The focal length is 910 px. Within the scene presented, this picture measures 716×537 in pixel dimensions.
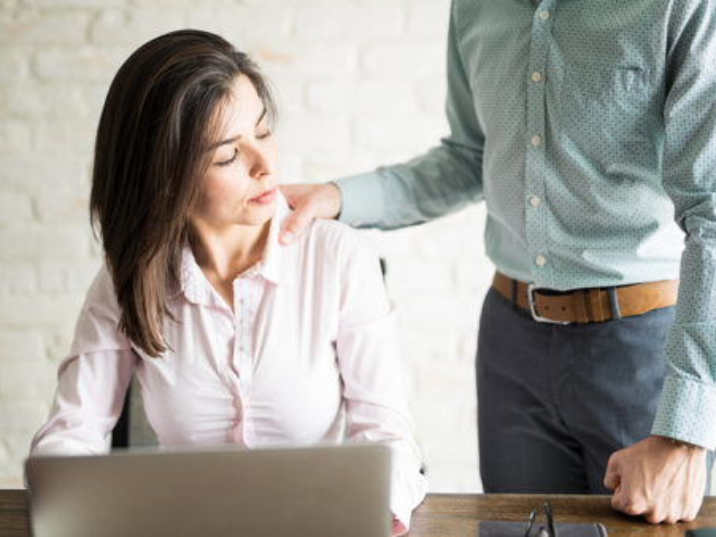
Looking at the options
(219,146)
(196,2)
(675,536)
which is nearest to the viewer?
(675,536)

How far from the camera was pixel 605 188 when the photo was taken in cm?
140

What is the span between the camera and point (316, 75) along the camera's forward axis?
226 cm

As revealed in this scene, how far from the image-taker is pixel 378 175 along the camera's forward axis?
1674mm

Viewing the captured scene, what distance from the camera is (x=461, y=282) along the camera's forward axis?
233 cm

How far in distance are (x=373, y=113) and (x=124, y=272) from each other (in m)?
1.08

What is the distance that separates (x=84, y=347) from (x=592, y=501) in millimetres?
763

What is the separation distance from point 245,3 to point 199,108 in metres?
1.06

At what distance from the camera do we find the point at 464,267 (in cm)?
232

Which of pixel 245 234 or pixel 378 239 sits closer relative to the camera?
pixel 245 234

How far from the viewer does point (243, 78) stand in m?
1.35

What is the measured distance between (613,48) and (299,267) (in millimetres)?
577

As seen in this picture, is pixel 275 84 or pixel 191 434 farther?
pixel 275 84

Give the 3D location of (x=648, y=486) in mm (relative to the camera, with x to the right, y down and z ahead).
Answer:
(360, 271, 1128)

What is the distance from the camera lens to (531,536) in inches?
43.4

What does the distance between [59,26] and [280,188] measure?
1055mm

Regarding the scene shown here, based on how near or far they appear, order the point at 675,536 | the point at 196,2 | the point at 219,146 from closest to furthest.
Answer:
the point at 675,536
the point at 219,146
the point at 196,2

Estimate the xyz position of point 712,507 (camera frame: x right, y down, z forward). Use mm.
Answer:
(462, 312, 1188)

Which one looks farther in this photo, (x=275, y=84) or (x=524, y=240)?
(x=275, y=84)

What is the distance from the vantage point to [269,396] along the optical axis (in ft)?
4.44

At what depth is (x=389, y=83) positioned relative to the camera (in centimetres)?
226

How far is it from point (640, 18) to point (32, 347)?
5.89 ft

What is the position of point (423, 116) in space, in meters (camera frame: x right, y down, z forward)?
(0.16, -0.38, 2.28)
